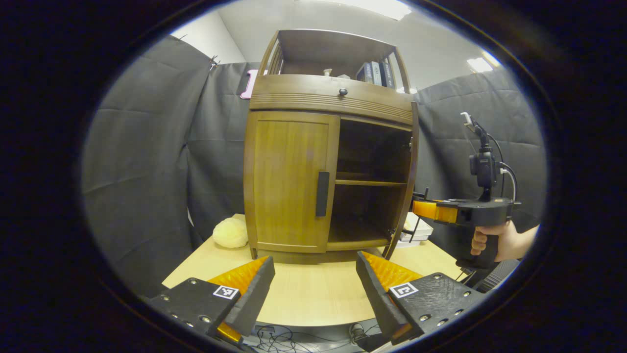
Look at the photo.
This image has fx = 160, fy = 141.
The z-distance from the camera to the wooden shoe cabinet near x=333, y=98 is 44.0 centimetres.
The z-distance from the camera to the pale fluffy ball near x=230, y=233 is 57.8 centimetres.
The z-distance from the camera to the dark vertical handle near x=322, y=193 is 46.6 centimetres.
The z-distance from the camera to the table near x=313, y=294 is 39.3 centimetres.
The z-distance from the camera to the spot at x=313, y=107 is 44.0 centimetres.
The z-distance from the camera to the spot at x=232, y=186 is 97.8 centimetres.
